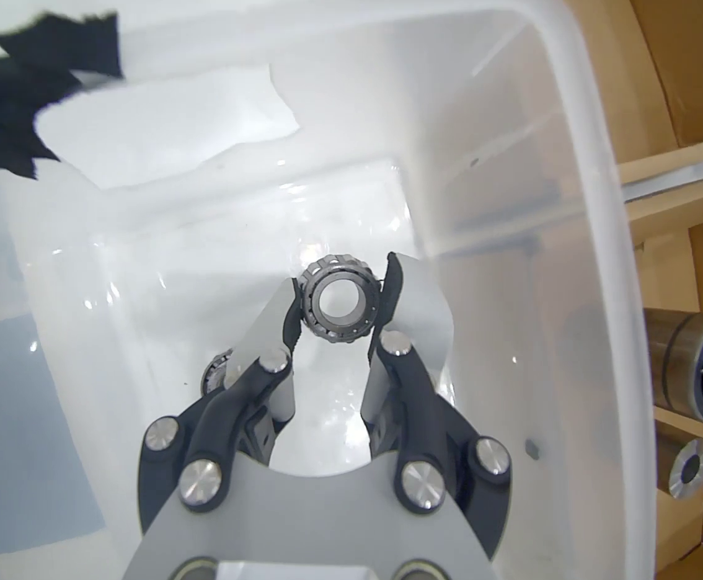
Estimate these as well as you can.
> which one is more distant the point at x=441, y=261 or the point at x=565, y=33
point at x=441, y=261
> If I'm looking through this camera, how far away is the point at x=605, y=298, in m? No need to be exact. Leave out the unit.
0.09
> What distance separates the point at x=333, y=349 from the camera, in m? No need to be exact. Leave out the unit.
0.17
